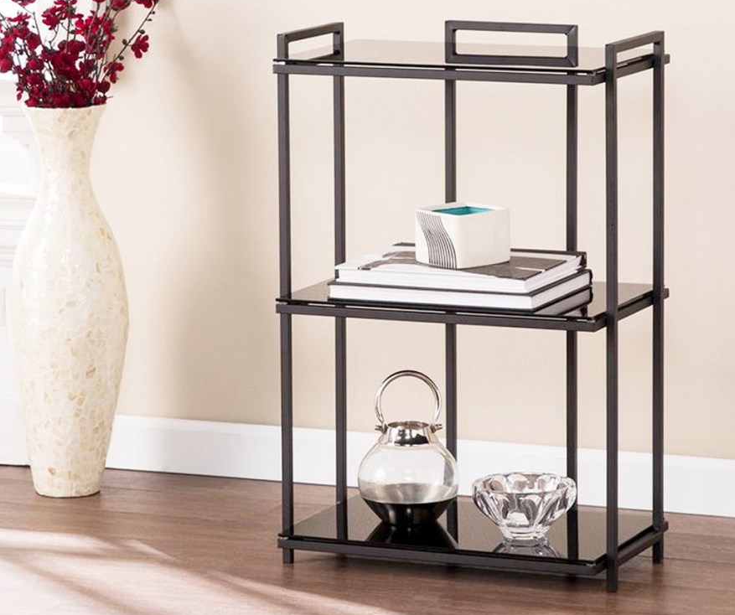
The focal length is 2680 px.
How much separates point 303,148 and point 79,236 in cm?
53

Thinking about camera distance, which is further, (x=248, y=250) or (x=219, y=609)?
(x=248, y=250)

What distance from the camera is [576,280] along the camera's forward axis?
4827 millimetres

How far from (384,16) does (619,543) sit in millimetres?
1333

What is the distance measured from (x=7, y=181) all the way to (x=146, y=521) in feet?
3.63

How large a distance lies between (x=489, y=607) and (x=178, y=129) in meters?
1.68

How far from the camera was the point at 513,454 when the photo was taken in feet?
18.4

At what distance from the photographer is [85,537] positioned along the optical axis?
5262mm

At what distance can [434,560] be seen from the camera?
481cm

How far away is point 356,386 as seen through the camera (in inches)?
228

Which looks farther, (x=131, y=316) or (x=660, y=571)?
(x=131, y=316)

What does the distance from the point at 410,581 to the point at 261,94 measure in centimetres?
137

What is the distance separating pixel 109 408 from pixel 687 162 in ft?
4.41

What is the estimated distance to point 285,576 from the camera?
486 centimetres

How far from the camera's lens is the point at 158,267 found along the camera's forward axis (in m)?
5.95

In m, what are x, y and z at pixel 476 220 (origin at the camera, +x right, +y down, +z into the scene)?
(0.19, -0.15, 4.67)

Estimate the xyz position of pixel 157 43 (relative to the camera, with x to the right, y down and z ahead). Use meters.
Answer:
(-0.46, -0.58, 5.83)

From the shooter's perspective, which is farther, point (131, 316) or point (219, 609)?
point (131, 316)

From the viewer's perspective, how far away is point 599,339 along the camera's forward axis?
5.49 meters

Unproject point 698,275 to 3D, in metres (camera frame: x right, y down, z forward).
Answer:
(0.66, -0.06, 5.36)

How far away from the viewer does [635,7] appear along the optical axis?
209 inches
